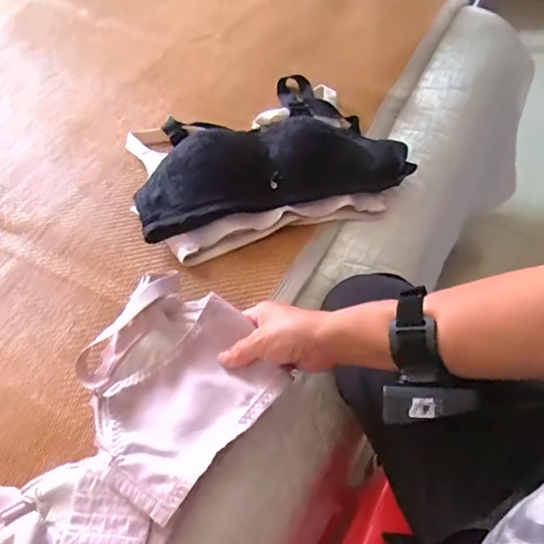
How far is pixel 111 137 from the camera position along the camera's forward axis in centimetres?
70.1

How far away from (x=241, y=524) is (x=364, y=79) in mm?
692

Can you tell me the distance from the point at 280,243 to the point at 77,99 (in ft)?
1.46

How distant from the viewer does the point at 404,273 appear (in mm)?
633

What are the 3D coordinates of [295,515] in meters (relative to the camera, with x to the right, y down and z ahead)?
(0.023, 0.238, 0.475)

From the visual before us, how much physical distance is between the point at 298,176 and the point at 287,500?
14.54 inches

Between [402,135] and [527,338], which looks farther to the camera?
[402,135]

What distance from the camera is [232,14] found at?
0.91 m

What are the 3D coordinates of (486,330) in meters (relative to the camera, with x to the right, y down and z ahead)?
(0.152, 0.042, 0.344)

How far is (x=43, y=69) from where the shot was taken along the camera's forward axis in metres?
0.81

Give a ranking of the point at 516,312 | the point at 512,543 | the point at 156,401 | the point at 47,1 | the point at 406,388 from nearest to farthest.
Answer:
the point at 512,543 < the point at 516,312 < the point at 406,388 < the point at 156,401 < the point at 47,1

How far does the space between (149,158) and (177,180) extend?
9.7cm

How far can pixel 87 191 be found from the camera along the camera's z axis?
634mm

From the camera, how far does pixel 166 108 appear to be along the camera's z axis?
74.1 cm

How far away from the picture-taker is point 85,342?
1.678ft

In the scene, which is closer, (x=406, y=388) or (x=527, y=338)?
(x=527, y=338)

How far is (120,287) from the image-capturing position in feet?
1.79

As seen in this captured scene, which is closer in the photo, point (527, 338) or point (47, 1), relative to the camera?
point (527, 338)

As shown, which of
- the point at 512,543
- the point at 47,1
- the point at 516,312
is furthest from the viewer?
the point at 47,1

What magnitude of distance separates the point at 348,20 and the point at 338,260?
56.9 centimetres

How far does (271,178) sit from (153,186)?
14.3 centimetres

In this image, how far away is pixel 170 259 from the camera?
0.56m

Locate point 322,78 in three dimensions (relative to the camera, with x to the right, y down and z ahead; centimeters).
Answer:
(8.4, -32.4, 81.0)
